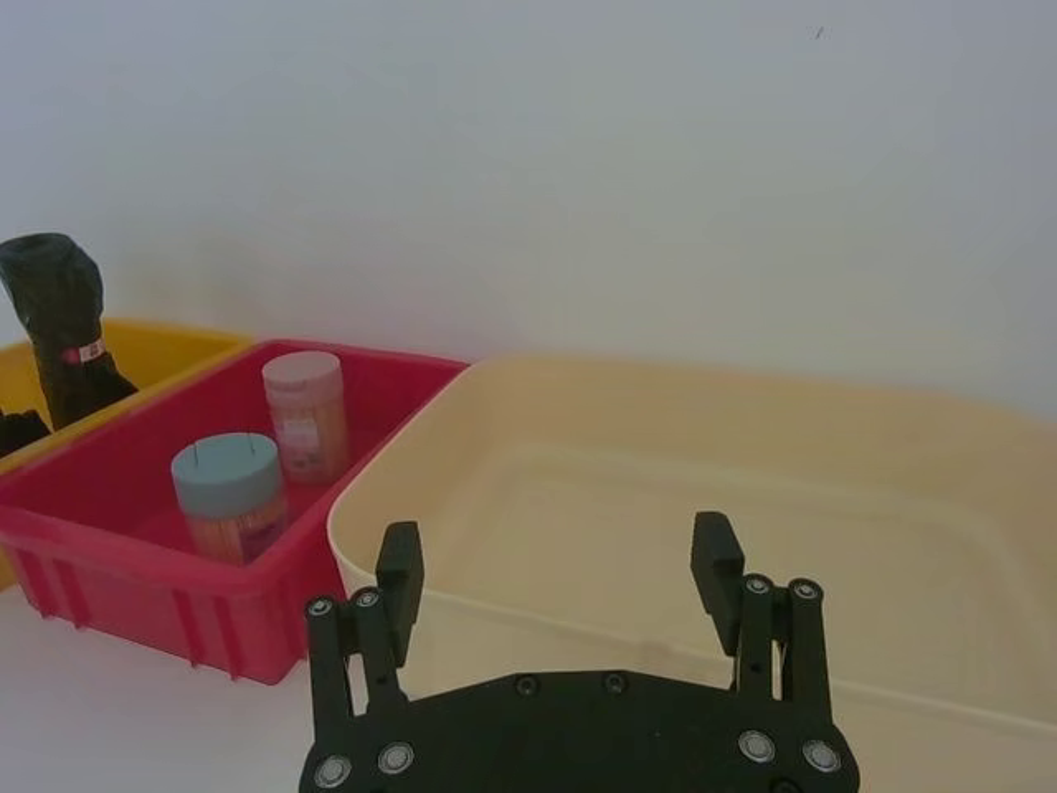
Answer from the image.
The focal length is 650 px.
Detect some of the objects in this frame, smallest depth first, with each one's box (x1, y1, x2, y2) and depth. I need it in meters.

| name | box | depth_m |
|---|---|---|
| red plastic bin | [0, 340, 466, 684] | 0.289 |
| jar with blue lid | [172, 433, 287, 565] | 0.305 |
| black plastic bag | [0, 233, 135, 430] | 0.400 |
| jar with pink lid | [263, 350, 350, 484] | 0.410 |
| beige plastic bin | [330, 357, 1057, 793] | 0.431 |
| yellow plastic bin | [0, 321, 249, 590] | 0.533 |

